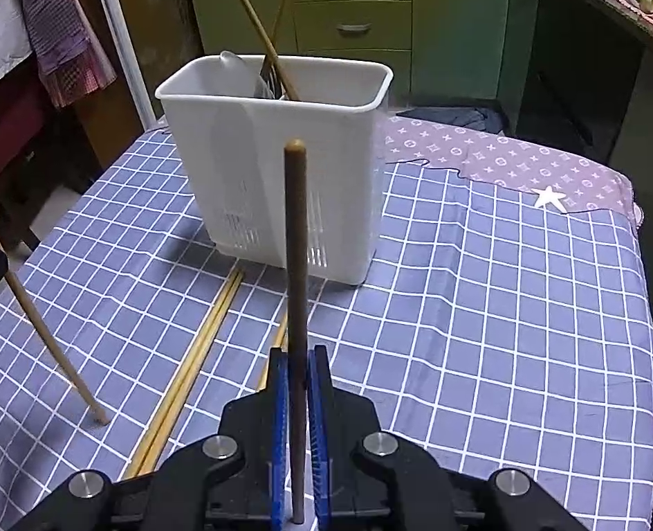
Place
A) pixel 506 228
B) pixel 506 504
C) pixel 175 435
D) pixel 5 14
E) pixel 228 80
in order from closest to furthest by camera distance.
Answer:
1. pixel 506 504
2. pixel 175 435
3. pixel 228 80
4. pixel 506 228
5. pixel 5 14

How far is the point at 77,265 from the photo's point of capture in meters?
0.369

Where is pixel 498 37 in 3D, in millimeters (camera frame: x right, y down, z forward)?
(740, -944, 1500)

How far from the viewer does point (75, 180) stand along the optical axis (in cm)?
158.6

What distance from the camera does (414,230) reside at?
373 millimetres

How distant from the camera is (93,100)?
1220 millimetres

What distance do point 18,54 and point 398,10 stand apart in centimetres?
138.2

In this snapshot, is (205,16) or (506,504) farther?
(205,16)

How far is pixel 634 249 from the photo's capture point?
0.345 meters

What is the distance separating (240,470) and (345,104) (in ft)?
0.791

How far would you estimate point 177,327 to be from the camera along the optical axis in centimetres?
31.9

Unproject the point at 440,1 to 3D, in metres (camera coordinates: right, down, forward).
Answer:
(0.471, -1.031, 1.411)

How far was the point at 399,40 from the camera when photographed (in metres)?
1.568

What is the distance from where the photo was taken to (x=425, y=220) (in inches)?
14.92

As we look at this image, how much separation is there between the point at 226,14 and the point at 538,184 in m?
1.555

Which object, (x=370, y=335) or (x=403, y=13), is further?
(x=403, y=13)

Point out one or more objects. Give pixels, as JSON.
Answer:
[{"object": "dark chopstick", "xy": [295, 289]}]

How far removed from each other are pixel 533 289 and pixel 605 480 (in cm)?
16.6
